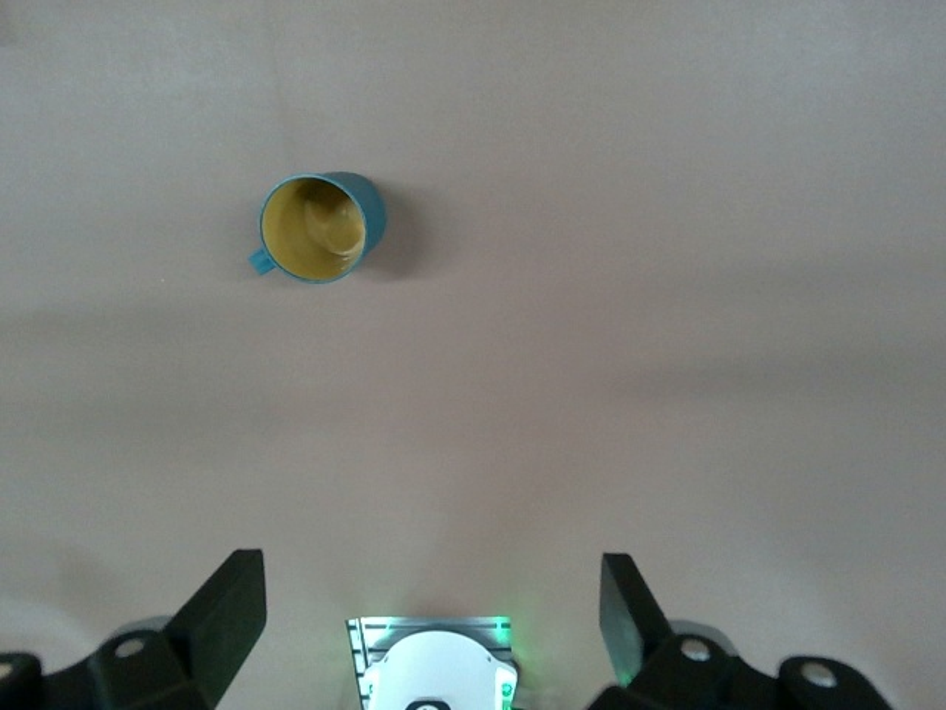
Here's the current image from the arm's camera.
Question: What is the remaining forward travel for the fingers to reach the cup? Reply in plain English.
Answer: 36.8 centimetres or so.

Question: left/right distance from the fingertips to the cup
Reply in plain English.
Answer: I'd say 12.3 centimetres to the left.

